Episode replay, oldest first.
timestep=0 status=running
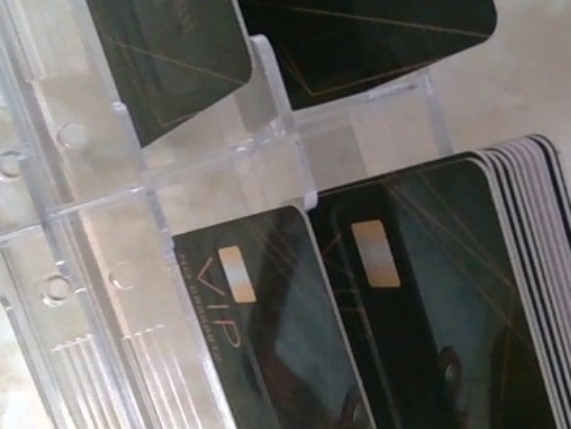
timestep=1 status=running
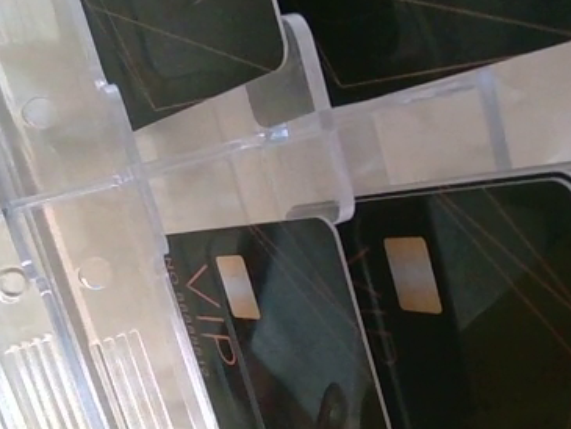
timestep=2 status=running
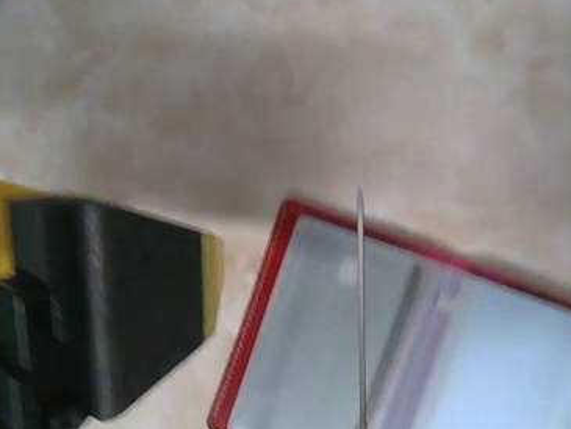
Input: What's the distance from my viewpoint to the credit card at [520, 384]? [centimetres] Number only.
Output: 20.1
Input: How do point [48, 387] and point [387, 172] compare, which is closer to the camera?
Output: point [48, 387]
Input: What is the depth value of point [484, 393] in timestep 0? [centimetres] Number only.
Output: 8.4
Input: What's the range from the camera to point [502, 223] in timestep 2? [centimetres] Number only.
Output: 21.5
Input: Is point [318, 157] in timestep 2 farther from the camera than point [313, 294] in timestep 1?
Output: Yes.
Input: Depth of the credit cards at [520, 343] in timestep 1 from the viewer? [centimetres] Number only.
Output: 7.3
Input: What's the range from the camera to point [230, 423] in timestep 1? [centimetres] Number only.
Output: 12.6
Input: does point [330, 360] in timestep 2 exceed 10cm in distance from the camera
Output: Yes.
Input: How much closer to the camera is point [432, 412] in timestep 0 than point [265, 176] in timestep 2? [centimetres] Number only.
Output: 18.0
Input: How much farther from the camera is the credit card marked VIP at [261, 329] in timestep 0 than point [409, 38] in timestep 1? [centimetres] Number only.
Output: 3.3
